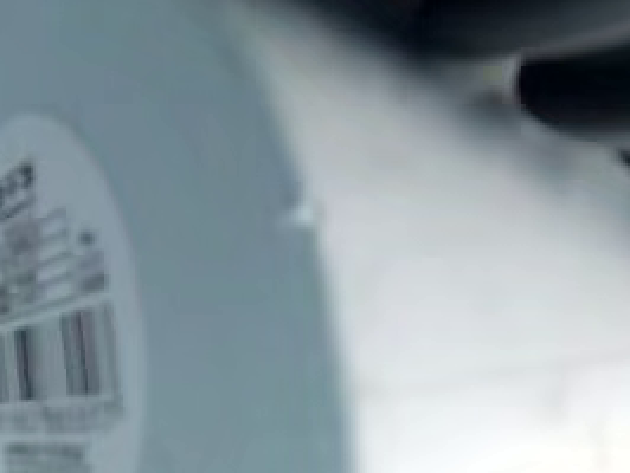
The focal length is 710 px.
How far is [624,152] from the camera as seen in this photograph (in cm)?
6.3

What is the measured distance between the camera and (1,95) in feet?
0.240

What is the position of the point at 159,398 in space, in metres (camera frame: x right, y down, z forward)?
(-0.012, 0.013, 0.057)

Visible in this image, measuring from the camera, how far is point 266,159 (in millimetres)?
50

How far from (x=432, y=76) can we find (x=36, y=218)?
0.040 metres

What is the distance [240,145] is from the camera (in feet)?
0.168

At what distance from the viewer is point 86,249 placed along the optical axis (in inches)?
2.52

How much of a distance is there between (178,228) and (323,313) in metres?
0.015

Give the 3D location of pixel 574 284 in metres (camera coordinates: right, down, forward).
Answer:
(0.020, 0.004, 0.057)

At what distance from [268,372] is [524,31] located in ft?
0.107

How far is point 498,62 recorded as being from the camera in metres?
0.063

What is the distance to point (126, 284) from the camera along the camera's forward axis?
0.061 metres

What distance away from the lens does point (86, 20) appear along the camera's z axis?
0.061m

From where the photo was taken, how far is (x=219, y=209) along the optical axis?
0.172 feet

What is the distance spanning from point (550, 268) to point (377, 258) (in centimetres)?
1.6

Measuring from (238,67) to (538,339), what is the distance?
3.0 cm

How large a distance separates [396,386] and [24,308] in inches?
1.70

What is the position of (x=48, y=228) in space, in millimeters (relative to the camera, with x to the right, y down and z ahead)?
(-26, -1, 68)
